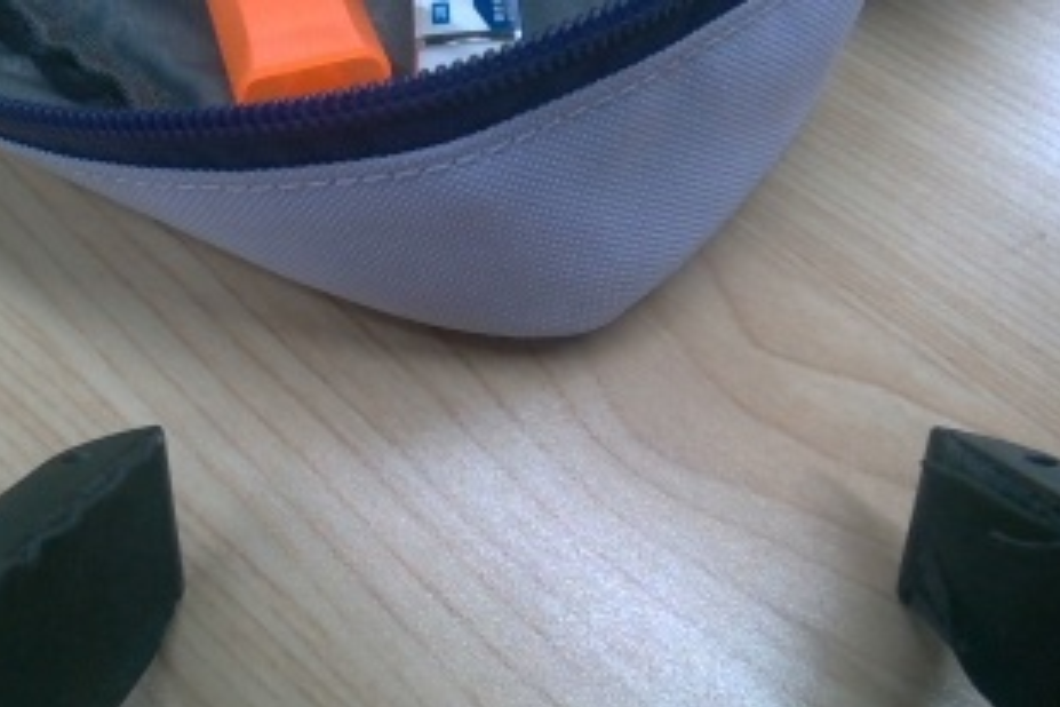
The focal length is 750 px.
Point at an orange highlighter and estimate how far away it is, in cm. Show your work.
Position in the image: (300, 42)
Edge pixels: (221, 51), (382, 51)
Apparent size = 382 - 221 = 161 px
Physical size ≈ 2.4 cm
Distance = focal length · physical size / apparent size = 750 · 2.4 / 161 = 11.2 cm
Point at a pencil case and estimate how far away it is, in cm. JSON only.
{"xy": [485, 193], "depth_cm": 8.6}
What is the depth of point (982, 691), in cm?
7.8
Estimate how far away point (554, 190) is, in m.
0.088
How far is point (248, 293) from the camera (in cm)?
11.7
